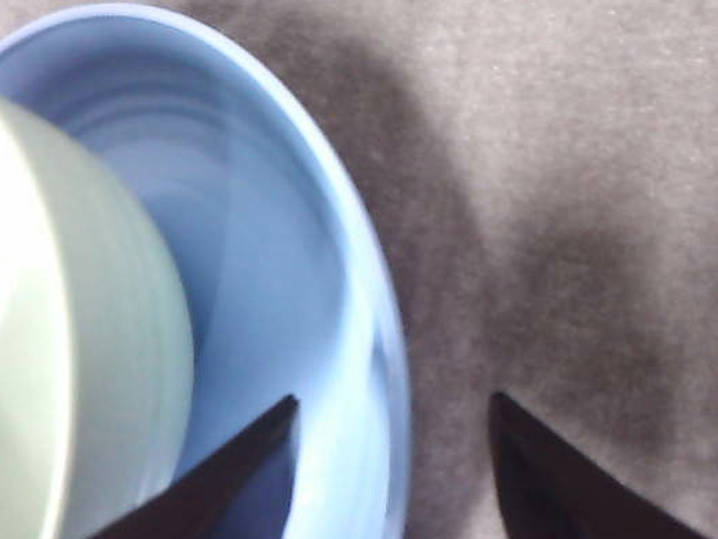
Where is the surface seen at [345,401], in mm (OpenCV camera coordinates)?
(-3, 31, 147)

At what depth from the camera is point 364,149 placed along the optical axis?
0.15 metres

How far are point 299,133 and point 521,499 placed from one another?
80 millimetres

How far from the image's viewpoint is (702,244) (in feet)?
0.38

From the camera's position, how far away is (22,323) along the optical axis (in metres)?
0.19

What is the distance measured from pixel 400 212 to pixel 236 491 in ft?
0.26

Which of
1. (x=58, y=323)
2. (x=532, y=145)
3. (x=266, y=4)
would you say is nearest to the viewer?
(x=58, y=323)

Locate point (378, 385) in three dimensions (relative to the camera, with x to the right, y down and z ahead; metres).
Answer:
(0.004, 0.026, 0.140)

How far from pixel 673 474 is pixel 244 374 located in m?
0.10

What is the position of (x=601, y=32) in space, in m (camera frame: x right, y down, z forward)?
(0.049, -0.048, 0.125)

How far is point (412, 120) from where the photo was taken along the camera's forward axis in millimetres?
145

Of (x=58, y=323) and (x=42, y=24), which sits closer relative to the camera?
(x=58, y=323)

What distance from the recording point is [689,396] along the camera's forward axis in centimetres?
11.5

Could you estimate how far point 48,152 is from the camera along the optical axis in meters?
0.12

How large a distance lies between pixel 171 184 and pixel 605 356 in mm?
125

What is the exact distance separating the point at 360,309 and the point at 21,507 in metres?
0.11

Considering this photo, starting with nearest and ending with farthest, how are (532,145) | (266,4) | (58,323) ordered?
(58,323) → (532,145) → (266,4)

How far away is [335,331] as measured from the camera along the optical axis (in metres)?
0.15

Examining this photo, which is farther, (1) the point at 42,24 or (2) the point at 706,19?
(1) the point at 42,24

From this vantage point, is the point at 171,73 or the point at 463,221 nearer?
the point at 463,221

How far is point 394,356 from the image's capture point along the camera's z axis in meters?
0.12

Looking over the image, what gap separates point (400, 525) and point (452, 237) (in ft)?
0.20

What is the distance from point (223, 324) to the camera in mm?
170
